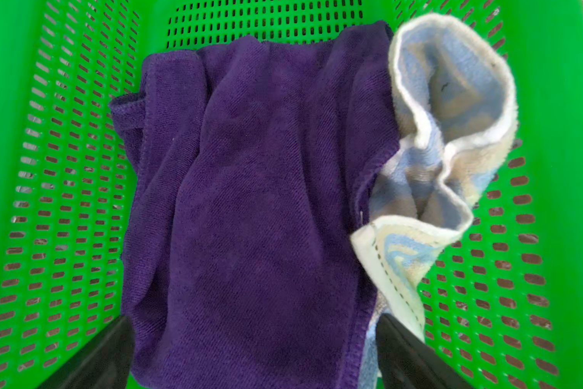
**Question:** End effector frame, image vertical: up or down toward the dark purple towel near x=257, y=129?
**Answer:** up

**Question:** What does the arm have to do, in the gripper's frame, to bring its fingertips to the green basket near x=523, y=291?
**Answer:** 10.8 centimeters right, 0.5 centimeters up, 1.1 centimeters forward

**Question:** Determine if the end effector, advanced 18 centimeters along its pointing direction, would still be short of the dark purple towel near x=257, y=129. Reply YES or NO.
**Answer:** NO

**Question:** For alignment with the dark purple towel near x=257, y=129, what lateral step should the arm take?
**Answer:** 0.4 centimeters right

